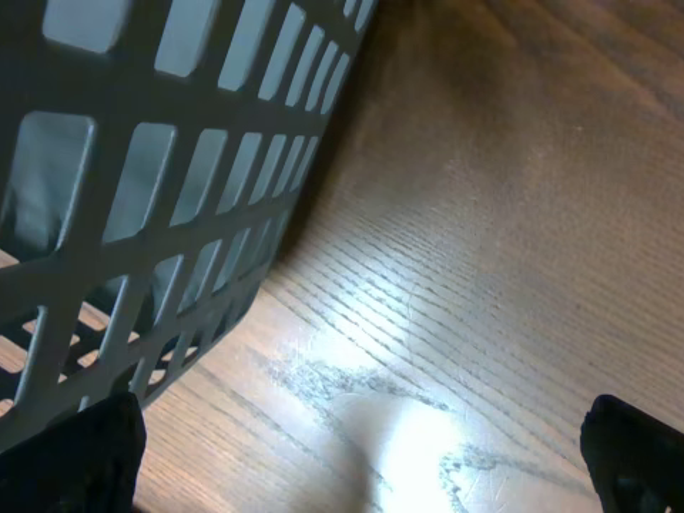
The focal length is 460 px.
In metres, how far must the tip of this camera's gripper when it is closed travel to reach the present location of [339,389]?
0.189

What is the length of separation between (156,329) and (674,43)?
24.0 centimetres

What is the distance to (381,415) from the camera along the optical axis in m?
0.274

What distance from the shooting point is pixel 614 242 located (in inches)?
8.60

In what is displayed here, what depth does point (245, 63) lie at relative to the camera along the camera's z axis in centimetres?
11.4

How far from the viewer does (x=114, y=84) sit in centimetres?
7.8

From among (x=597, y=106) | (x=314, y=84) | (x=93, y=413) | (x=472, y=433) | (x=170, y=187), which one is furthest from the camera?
(x=472, y=433)

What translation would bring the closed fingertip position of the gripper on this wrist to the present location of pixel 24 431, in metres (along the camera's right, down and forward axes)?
(-0.071, 0.004, 0.007)

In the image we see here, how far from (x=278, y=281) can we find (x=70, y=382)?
0.562 ft

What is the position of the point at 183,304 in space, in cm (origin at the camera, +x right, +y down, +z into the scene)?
(-5.1, 1.5, 15.0)

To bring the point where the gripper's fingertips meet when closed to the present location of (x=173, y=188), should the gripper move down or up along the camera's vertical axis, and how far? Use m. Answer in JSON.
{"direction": "up", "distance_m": 0.050}

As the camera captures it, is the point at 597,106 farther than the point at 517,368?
No

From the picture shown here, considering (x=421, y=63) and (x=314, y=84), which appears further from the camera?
(x=421, y=63)

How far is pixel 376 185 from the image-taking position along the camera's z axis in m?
0.249

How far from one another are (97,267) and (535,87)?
0.204 m

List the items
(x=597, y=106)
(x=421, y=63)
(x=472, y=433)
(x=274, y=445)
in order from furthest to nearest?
(x=274, y=445) > (x=472, y=433) > (x=421, y=63) > (x=597, y=106)

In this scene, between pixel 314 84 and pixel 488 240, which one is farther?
pixel 488 240

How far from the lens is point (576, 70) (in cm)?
21.1

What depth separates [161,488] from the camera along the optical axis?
1.110 ft

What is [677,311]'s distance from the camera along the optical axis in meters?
0.215

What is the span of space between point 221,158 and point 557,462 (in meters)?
0.238

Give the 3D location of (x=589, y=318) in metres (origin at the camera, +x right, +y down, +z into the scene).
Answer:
(0.125, 0.031, 0.228)

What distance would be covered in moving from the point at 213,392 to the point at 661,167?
0.286 metres

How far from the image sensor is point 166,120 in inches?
3.73

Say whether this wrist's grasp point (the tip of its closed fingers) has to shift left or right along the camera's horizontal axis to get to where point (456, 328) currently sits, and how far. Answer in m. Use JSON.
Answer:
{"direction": "right", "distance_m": 0.060}

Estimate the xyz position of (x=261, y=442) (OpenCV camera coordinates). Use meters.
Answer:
(-0.052, 0.121, 0.304)

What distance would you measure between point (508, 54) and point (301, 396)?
0.223 metres
